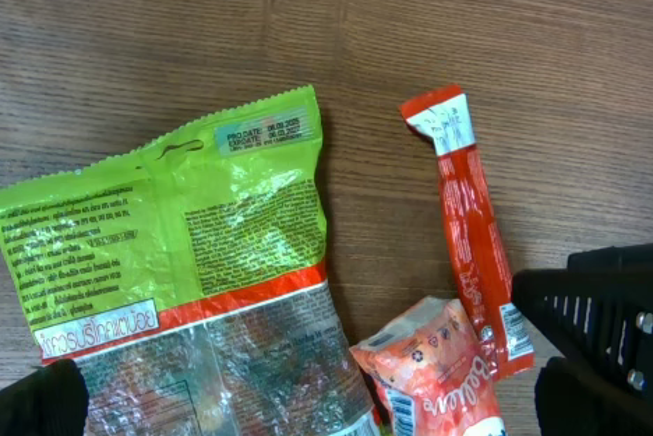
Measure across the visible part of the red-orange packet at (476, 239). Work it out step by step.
Real span ≈ 15.2 cm
Edges: (430, 93), (519, 371)
Apparent span = √((519 - 430)² + (371 - 93)²) = 292 px
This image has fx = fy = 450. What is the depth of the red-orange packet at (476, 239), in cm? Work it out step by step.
Depth = focal length · real span / apparent span = 450 · 15.2 / 292 = 23.4 cm
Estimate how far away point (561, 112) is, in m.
0.246
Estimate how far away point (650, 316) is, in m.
0.143
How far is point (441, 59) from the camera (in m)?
0.234
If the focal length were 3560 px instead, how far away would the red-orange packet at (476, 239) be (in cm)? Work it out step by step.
Depth = focal length · real span / apparent span = 3560 · 15.2 / 292 = 185.3 cm
